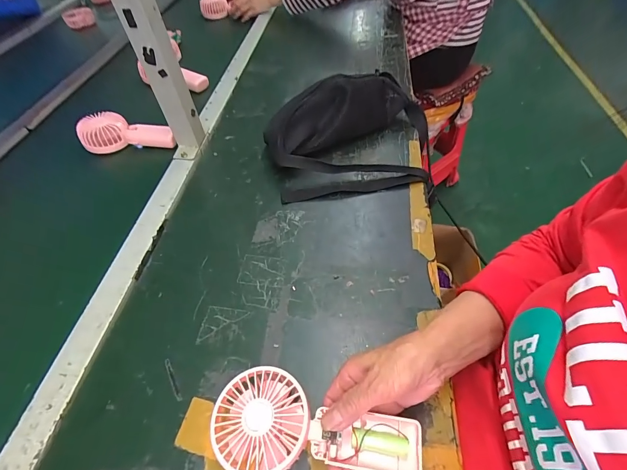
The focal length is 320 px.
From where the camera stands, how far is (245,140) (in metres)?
0.598

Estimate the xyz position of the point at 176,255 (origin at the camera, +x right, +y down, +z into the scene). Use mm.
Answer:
(-196, 29, 454)

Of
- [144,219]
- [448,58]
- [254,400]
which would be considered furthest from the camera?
[448,58]

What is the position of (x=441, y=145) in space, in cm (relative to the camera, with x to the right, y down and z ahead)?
(50.9, -35.6, 126.6)

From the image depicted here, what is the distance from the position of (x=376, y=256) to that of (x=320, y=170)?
17.3cm

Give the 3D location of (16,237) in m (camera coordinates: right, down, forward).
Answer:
(-0.726, 0.006, 0.775)

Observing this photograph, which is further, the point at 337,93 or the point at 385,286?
the point at 337,93

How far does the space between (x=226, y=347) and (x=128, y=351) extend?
116 millimetres

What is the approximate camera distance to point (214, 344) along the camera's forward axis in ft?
1.224

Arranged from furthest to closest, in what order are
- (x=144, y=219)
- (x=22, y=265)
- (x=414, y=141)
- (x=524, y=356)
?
(x=22, y=265), (x=414, y=141), (x=144, y=219), (x=524, y=356)

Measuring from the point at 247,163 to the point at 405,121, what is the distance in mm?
313

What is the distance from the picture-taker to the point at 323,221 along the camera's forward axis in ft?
1.559

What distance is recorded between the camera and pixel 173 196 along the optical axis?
50.9 cm

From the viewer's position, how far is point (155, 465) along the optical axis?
0.997 ft

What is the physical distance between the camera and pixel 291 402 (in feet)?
0.953

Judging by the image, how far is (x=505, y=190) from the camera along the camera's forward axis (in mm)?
1397

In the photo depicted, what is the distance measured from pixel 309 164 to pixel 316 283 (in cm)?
20.3

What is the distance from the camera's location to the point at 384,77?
1.864ft

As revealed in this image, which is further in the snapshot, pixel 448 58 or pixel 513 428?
pixel 448 58

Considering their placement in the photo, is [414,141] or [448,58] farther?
[448,58]

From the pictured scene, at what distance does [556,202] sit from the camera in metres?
1.318

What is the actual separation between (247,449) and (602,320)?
279 millimetres

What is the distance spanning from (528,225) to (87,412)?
1.496 m
